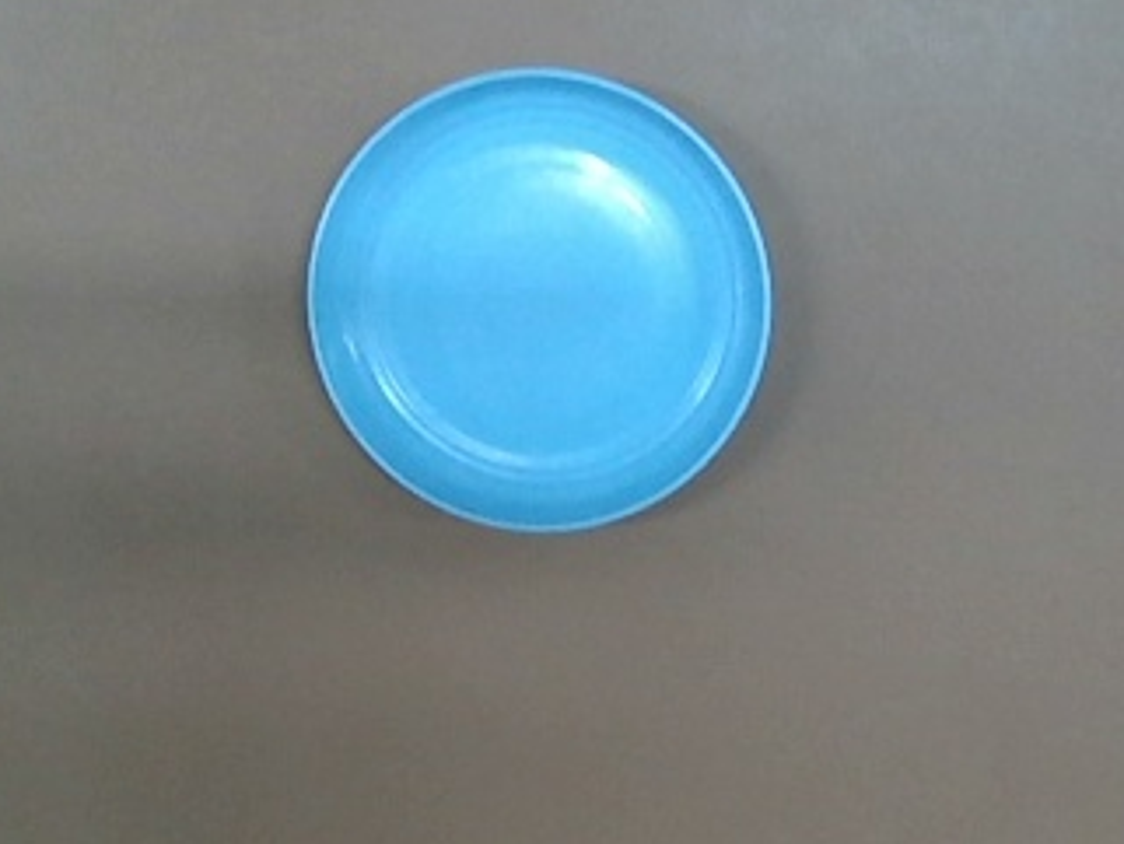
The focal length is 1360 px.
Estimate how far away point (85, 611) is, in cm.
64.1
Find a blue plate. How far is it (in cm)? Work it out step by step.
Location: (540, 306)
Edges: (306, 302), (772, 302)
Span in pixels = 772 − 306 = 466 px
Actual span ≈ 19.9 cm
Distance from the camera = focal length × actual span ÷ span in pixels = 1360 × 19.9 ÷ 466 = 58.1 cm
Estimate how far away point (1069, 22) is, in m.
0.565
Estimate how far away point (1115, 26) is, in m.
0.565
